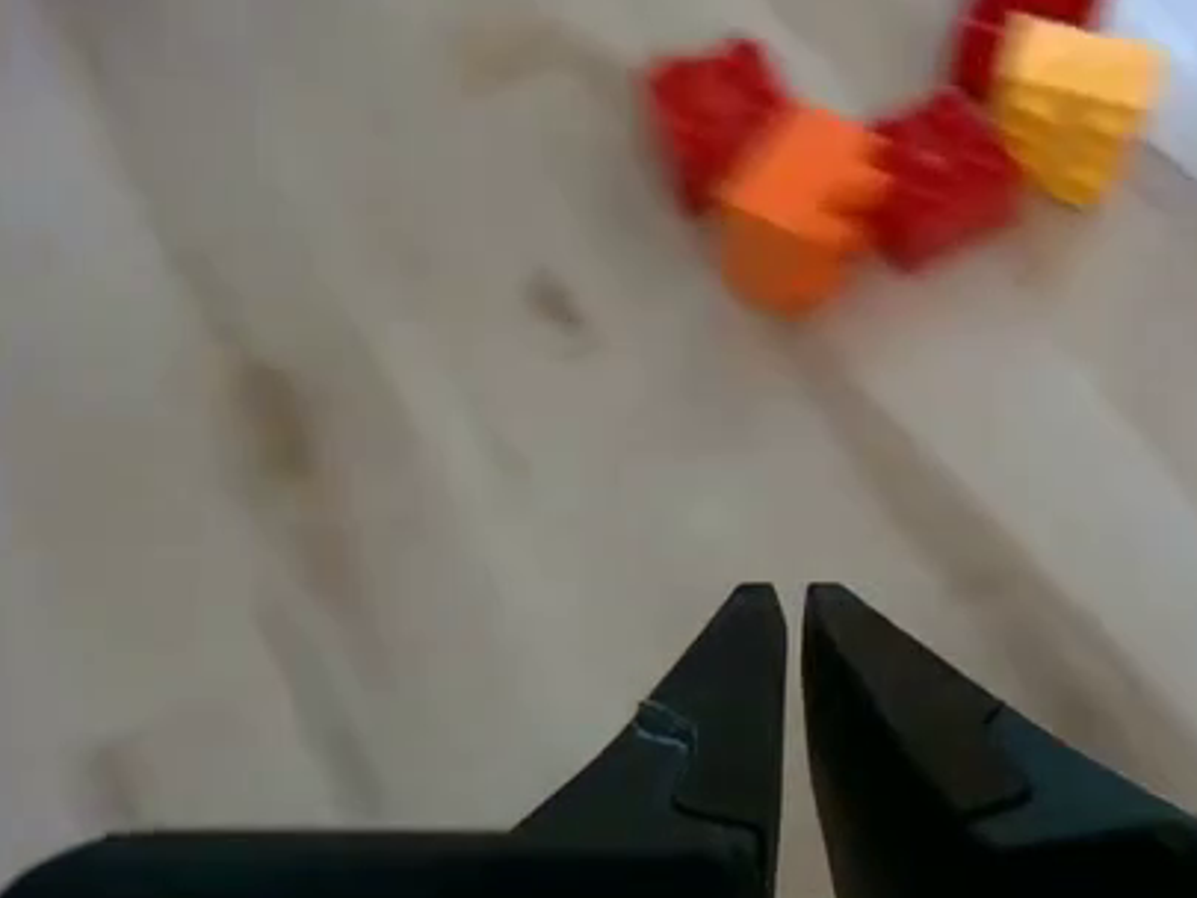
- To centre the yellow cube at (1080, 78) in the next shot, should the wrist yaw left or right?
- Right.
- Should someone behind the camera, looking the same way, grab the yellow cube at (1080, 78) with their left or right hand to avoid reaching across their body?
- Right.
